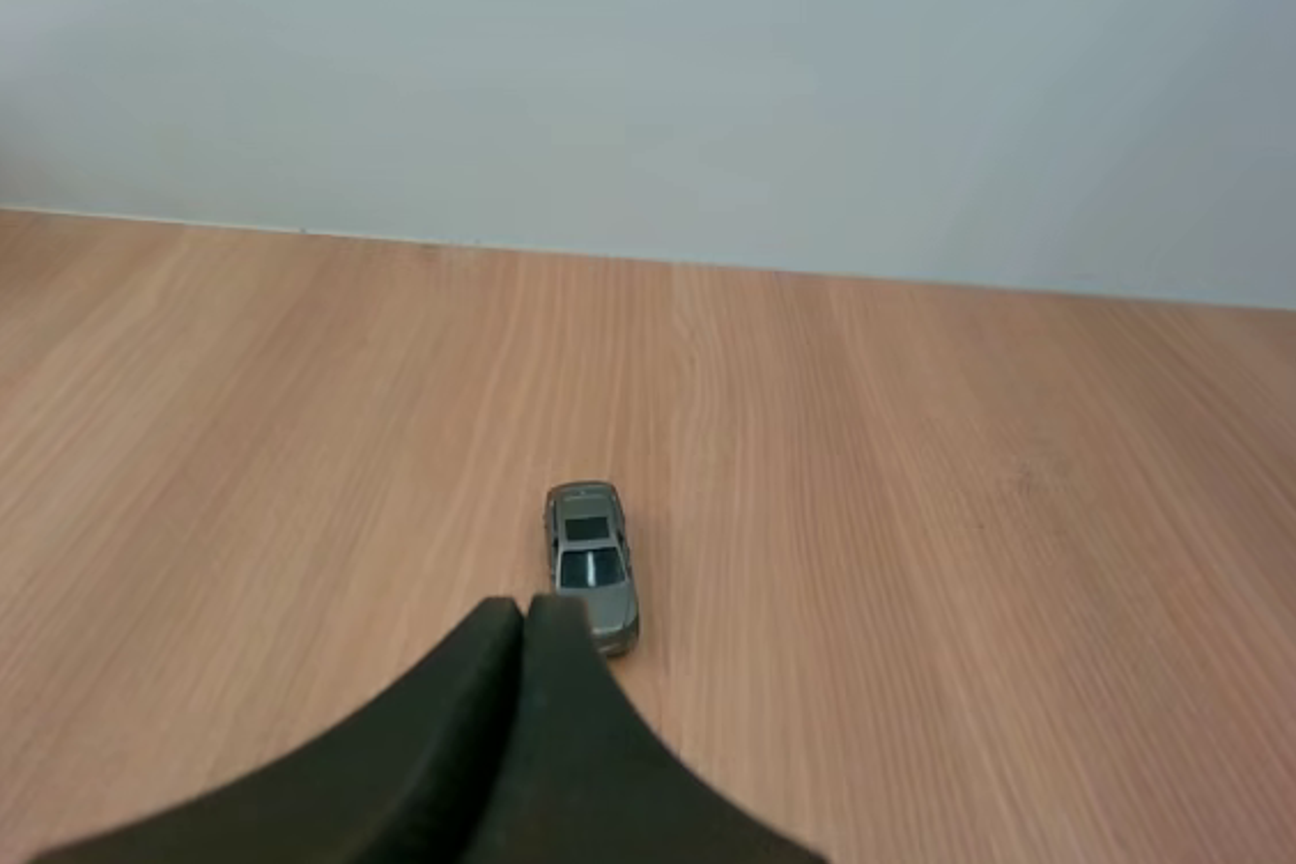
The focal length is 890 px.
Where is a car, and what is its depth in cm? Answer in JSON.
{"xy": [591, 571], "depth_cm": 27.5}
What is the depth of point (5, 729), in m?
0.237
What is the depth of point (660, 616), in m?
0.285
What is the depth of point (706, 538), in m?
0.315
